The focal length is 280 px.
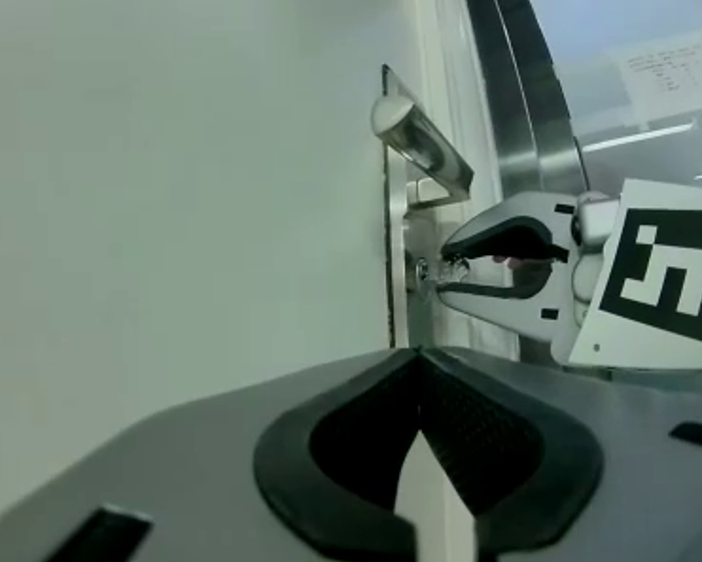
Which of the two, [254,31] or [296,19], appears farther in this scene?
[296,19]

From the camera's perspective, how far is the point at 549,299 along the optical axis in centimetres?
14.5

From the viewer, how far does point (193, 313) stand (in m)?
0.115

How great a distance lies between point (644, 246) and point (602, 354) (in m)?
0.049

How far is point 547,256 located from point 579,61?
742 mm

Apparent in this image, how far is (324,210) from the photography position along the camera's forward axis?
0.563 feet

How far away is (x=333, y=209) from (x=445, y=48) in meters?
0.305

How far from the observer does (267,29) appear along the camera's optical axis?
128 millimetres

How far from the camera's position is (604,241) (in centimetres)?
10.4

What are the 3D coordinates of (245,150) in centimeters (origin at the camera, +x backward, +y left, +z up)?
(-12.9, 5.4, 6.1)

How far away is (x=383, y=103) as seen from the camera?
0.385 feet

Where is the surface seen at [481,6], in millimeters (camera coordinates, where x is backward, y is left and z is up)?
(-529, -352, 796)

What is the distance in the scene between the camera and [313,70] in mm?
159

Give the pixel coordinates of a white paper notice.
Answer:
[676, 67]

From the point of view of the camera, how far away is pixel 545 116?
0.513 m

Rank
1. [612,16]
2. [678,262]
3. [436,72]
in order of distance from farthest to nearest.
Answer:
1. [612,16]
2. [436,72]
3. [678,262]

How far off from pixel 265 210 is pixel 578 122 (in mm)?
737

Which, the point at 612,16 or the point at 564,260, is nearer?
the point at 564,260
